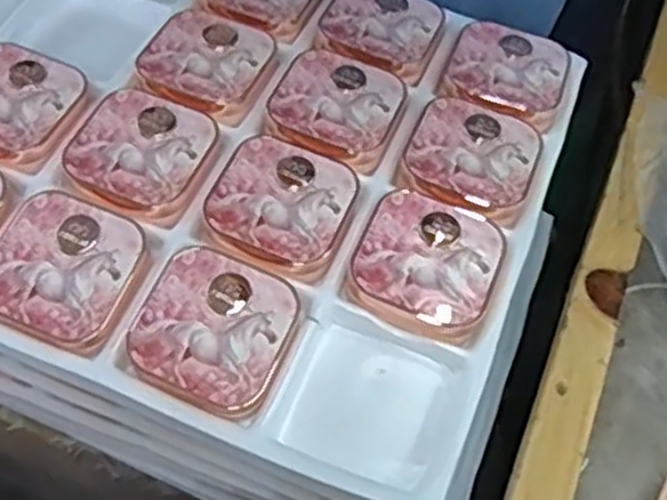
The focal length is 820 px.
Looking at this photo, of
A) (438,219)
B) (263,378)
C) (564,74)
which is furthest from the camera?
(564,74)

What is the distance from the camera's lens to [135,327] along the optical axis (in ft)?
1.37

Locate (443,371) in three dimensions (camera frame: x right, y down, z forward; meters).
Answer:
(0.059, 0.065, 0.444)

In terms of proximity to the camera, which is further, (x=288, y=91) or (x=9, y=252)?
(x=288, y=91)

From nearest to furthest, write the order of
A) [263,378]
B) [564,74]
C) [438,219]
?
[263,378] → [438,219] → [564,74]

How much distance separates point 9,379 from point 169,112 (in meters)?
0.22

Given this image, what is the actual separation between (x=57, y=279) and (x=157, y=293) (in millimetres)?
53

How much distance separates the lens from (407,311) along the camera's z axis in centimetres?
44.2

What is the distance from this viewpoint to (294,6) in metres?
0.56

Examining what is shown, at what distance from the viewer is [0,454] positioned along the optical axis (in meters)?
0.67

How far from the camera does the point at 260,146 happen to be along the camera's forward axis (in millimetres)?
481

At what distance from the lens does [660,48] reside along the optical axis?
592 mm

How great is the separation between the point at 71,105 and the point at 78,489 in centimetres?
33.5

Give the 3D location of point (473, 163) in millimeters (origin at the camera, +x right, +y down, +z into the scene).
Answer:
(83, -51, 491)

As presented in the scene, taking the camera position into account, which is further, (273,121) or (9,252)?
(273,121)

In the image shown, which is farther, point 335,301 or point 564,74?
point 564,74

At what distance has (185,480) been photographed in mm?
569

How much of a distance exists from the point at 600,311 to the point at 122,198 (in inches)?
10.85

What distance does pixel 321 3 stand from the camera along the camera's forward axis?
1.847 feet

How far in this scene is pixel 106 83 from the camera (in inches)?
20.41

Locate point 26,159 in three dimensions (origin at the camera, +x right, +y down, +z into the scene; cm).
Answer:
(-17.8, -5.3, 47.5)

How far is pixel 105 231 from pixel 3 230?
56 millimetres

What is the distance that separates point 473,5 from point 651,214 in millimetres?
203
